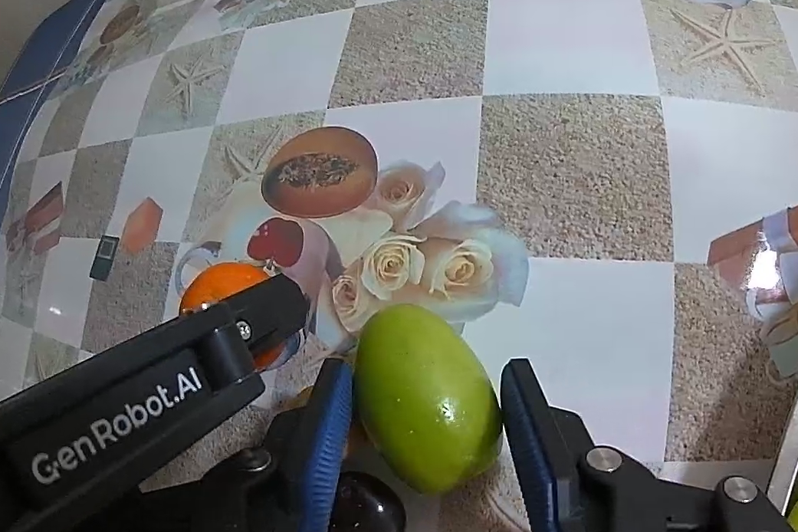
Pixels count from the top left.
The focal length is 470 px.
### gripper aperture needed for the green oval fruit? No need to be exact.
About 3 cm

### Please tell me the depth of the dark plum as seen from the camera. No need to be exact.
About 12 cm

